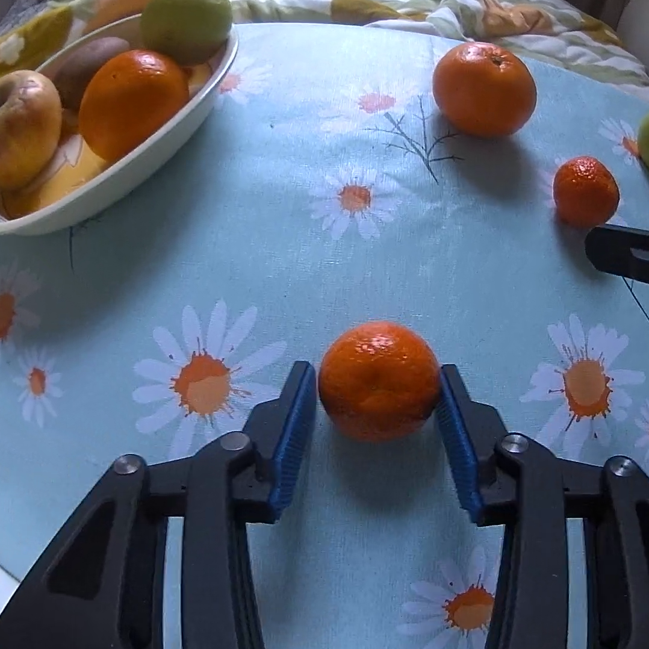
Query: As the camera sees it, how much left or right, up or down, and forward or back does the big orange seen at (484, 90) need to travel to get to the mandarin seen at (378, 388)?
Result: left by 2.0 inches; down by 4.8 inches; back by 2.4 inches
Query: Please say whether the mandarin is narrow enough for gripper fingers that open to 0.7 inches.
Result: no
